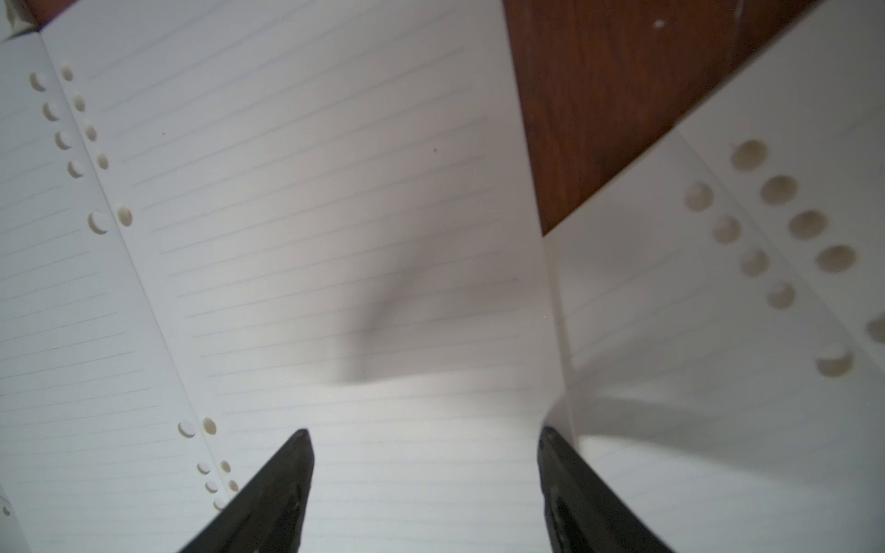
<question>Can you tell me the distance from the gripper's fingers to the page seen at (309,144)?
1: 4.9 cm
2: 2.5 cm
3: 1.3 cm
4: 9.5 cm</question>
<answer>4: 9.5 cm</answer>
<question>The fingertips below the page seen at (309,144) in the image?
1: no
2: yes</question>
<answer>2: yes</answer>
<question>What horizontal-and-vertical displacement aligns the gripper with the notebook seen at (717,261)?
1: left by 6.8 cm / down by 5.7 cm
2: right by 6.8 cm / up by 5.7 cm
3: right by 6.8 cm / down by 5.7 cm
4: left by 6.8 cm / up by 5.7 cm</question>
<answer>2: right by 6.8 cm / up by 5.7 cm</answer>
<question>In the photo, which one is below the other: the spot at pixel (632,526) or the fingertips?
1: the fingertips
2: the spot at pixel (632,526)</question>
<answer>2: the spot at pixel (632,526)</answer>
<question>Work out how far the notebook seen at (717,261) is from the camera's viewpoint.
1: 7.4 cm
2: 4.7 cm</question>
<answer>1: 7.4 cm</answer>
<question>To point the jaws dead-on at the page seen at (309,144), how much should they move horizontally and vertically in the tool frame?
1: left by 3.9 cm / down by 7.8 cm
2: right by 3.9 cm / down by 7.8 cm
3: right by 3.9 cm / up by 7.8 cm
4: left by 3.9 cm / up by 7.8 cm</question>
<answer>4: left by 3.9 cm / up by 7.8 cm</answer>
